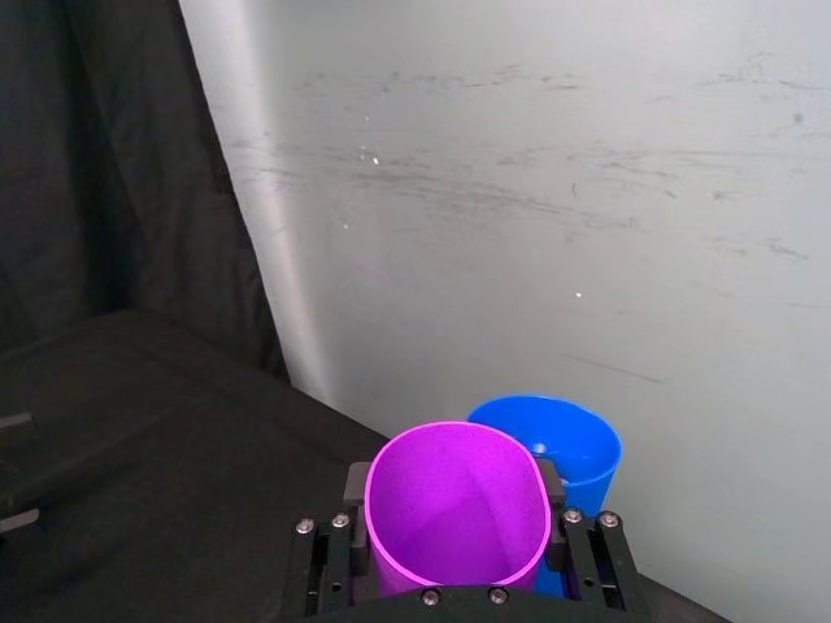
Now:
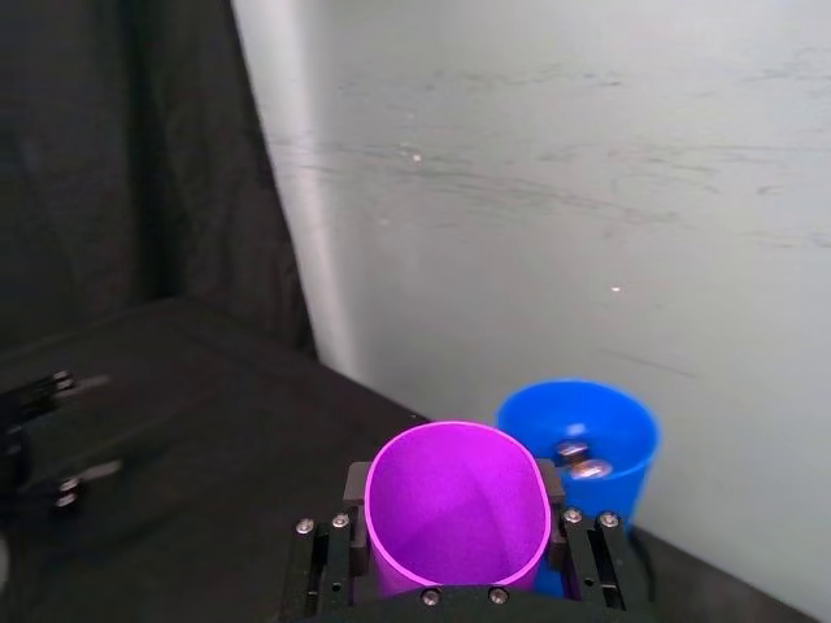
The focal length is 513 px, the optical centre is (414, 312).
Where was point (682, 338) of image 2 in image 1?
[645, 343]
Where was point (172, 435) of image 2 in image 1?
[115, 463]
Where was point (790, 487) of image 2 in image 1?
[752, 489]
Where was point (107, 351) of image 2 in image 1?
[51, 370]
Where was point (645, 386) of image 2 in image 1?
[610, 391]
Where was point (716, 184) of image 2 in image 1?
[674, 189]
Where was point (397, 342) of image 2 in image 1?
[364, 348]
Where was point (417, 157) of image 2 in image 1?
[376, 160]
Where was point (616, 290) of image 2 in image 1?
[577, 295]
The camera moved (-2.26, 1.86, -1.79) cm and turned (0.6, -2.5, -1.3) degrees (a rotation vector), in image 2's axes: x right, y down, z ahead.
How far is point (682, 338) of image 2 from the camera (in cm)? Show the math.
In image 1: (645, 343)
Lens distortion: small
Without the rotation = (645, 343) rotated by (-0.6, 2.5, 1.3) degrees = (672, 355)
Shift in y = 355 - 338 = 17 px
Pixels from centre = 355 - 312 = 43 px
Depth = (focal length · move down - pixels from centre · move ahead) / shift = (513 · 1.86 - 43 · (-1.79)) / 17 = (954.18 - (-76.97)) / 17 = 1031.15 / 17 = 60.7 cm
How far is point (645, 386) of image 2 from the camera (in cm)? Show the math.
In image 1: (610, 391)
Lens distortion: small
Without the rotation = (610, 391) rotated by (-0.6, 2.5, 1.3) degrees = (635, 403)
Shift in y = 403 - 386 = 17 px
Pixels from centre = 403 - 312 = 91 px
Depth = (focal length · move down - pixels from centre · move ahead) / shift = (513 · 1.86 - 91 · (-1.79)) / 17 = (954.18 - (-162.89)) / 17 = 1117.07 / 17 = 65.7 cm
